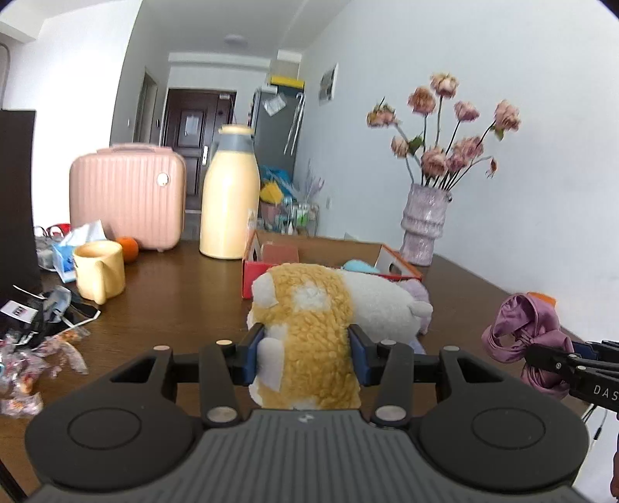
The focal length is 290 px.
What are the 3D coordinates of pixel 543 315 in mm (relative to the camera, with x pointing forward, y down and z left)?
(196, 52, -216)

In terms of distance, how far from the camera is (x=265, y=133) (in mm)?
2999

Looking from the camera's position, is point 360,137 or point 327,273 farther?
point 360,137

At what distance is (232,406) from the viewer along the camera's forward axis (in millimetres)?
61

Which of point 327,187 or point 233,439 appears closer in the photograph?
point 233,439

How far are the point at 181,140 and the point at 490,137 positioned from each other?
4624 millimetres

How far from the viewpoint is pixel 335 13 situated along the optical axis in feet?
6.734

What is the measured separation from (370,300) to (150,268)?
1.775 feet

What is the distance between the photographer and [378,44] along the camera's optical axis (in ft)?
4.666

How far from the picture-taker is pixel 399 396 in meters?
0.064

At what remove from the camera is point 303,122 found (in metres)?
2.934

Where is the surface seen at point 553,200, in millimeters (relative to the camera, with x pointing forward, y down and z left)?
(559, -156, -660)

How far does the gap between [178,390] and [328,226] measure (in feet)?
6.420

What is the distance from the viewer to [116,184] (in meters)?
0.536

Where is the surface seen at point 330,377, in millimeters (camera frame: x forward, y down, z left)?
(110, 48, -9)

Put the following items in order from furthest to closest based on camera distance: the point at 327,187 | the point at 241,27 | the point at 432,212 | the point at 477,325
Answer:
the point at 241,27, the point at 327,187, the point at 432,212, the point at 477,325

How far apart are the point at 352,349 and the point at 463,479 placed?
79 mm

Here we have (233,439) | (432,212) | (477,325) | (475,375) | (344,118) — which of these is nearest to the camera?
(233,439)

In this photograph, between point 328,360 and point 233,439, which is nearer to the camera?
point 233,439

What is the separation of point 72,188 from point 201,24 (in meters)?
3.437

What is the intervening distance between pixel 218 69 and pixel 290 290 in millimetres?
5120

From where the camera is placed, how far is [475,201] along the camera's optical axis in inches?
33.60

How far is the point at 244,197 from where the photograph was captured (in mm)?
640
